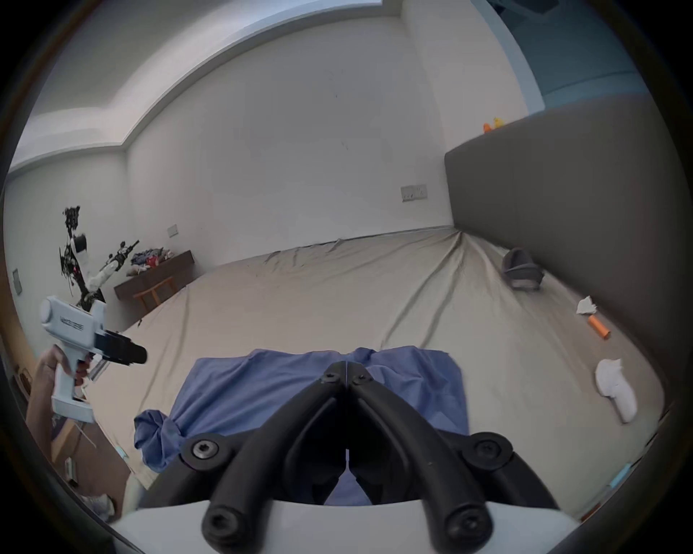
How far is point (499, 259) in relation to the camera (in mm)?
615

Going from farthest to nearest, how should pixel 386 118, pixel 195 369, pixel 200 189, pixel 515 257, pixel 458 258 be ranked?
pixel 200 189, pixel 386 118, pixel 458 258, pixel 515 257, pixel 195 369

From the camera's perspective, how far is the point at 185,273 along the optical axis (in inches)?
62.53

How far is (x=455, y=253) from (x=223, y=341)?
0.90 m

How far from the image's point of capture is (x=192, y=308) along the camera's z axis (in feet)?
2.65

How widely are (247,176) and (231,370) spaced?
1436 millimetres

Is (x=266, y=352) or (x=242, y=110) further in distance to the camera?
(x=242, y=110)

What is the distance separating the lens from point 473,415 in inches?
8.15

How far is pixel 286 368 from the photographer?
379mm

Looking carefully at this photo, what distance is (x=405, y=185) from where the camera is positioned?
1241 millimetres

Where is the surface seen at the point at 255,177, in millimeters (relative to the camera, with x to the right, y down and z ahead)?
(-681, -745, 1313)

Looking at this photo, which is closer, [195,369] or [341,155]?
[195,369]

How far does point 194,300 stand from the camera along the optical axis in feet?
3.00

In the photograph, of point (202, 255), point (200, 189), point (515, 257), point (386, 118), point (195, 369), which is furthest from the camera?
point (202, 255)

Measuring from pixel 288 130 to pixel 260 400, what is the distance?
1.54 meters

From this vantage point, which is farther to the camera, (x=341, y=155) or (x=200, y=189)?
(x=200, y=189)

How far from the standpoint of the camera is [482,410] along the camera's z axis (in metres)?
0.21

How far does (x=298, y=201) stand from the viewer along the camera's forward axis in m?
1.36

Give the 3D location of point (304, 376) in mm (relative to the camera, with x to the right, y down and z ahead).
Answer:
(-78, 183, 346)

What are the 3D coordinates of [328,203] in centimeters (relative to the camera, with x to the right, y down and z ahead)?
(-12.1, -51.0, 134.7)

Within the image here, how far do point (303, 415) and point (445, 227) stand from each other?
4.701 feet

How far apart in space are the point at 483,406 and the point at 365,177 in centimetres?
134.4
